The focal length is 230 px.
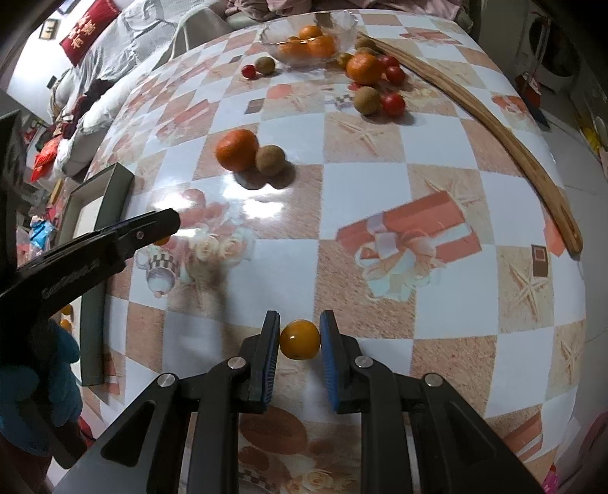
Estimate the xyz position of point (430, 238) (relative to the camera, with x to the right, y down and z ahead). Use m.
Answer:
(0.089, -0.014, 0.139)

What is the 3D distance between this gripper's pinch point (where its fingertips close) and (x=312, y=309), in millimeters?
23

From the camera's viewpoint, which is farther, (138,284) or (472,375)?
(138,284)

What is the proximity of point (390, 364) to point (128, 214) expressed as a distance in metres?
0.315

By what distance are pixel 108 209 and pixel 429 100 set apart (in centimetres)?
38.3

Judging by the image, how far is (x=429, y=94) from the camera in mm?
165

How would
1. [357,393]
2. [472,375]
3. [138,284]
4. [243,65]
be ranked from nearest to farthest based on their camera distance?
[357,393]
[472,375]
[138,284]
[243,65]

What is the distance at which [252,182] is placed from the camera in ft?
0.613

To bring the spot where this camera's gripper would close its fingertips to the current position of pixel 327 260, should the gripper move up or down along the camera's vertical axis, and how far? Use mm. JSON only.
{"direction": "up", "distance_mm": 36}

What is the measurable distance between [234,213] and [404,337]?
0.156m

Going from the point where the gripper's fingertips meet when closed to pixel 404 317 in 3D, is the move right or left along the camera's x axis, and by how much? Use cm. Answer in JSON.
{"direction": "right", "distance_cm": 6.5}

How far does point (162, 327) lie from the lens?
0.179 m

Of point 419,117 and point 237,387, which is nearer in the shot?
point 237,387

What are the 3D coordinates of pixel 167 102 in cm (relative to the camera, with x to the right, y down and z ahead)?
(-22.3, -26.8, 28.6)

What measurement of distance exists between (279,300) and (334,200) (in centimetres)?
8.0

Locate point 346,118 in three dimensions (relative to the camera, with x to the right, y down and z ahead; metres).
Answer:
(0.043, -0.126, 0.180)

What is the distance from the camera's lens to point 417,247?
14.1cm

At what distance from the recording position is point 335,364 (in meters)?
0.074

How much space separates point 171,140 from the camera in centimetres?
24.4

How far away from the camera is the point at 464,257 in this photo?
13.0cm

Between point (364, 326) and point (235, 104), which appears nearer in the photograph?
point (364, 326)

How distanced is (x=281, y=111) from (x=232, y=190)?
0.320 feet

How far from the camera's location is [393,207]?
0.151 metres

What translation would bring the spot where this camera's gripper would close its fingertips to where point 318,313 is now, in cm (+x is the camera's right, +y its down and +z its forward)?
(1.2, -0.2, 1.9)

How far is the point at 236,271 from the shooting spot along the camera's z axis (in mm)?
171

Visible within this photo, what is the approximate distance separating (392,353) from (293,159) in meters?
0.164

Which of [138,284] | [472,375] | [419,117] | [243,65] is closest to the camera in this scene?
[472,375]
